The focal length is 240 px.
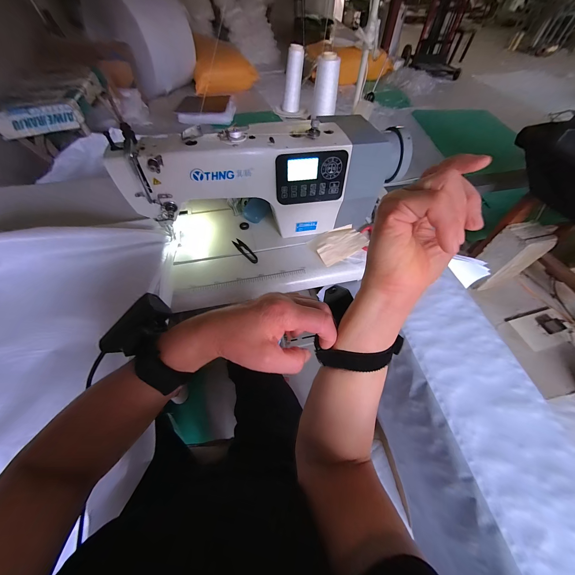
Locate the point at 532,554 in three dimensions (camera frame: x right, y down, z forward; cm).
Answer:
(46.0, 50.2, 45.7)

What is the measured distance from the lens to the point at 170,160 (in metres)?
0.429

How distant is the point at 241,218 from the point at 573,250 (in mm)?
2051

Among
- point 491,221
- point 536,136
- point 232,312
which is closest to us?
point 232,312

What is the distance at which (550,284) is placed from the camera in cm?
151.6

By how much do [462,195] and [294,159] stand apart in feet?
1.187

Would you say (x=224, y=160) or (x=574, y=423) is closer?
(x=224, y=160)

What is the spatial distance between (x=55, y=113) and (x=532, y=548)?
107.32 inches

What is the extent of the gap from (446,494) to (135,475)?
0.681 m

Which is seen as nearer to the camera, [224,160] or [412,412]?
[224,160]

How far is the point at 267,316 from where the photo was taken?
0.734 ft

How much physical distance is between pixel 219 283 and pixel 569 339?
1836 millimetres

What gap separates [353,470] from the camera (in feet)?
0.846

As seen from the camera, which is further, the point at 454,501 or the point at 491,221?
the point at 491,221

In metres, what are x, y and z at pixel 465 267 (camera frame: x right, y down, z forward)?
(0.724, -0.080, 0.988)

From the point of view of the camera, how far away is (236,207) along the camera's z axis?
0.691 metres

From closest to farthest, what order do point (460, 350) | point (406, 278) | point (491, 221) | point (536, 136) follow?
point (406, 278) → point (460, 350) → point (536, 136) → point (491, 221)

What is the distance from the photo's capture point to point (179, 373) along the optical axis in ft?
0.766

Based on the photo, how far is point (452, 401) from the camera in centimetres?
61.5

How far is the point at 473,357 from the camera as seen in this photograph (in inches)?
26.42

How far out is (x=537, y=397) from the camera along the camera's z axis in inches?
24.73

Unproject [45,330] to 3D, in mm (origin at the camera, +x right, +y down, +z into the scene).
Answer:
(-504, 90, 507)

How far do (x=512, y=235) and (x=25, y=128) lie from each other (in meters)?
2.868
